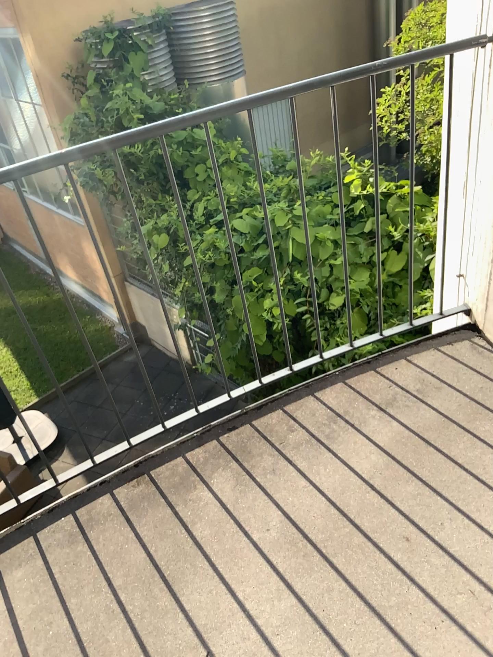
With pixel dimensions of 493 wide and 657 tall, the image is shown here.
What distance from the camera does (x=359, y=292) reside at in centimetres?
423

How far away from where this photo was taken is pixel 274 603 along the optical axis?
4.60 ft

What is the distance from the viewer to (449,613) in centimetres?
132

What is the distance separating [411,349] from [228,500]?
2.98ft

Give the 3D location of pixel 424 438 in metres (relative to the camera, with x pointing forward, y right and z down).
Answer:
(1.75, 0.56, 0.36)

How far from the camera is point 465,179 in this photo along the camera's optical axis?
1954 millimetres

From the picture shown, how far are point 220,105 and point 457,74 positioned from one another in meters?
0.93

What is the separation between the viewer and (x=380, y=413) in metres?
1.87

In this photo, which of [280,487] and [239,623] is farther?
[280,487]

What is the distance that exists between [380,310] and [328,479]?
2.64 m

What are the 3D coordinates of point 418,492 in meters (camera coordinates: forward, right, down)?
(1.60, 0.49, 0.48)

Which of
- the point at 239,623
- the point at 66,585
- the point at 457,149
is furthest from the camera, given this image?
the point at 457,149

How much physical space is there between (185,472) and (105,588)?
42 cm

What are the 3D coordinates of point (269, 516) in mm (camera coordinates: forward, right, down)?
(1614, 65, 553)

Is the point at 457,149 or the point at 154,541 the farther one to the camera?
the point at 457,149

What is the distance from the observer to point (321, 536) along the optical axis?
1.54m

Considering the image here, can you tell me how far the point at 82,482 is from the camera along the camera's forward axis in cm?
183

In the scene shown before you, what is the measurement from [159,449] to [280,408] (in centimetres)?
44

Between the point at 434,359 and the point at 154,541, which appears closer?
the point at 154,541

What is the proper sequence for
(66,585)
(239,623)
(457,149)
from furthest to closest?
(457,149)
(66,585)
(239,623)

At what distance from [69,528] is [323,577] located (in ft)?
2.56

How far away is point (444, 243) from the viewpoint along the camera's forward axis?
2.26 metres

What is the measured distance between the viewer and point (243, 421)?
195cm
